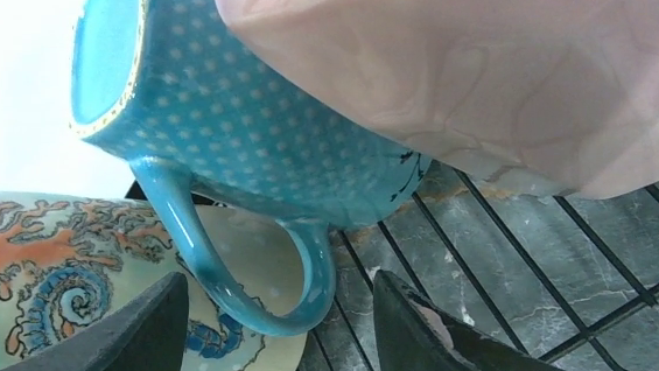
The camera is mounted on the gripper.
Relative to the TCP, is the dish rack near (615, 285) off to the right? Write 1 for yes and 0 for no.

1

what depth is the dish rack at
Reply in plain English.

Depth: 153mm.

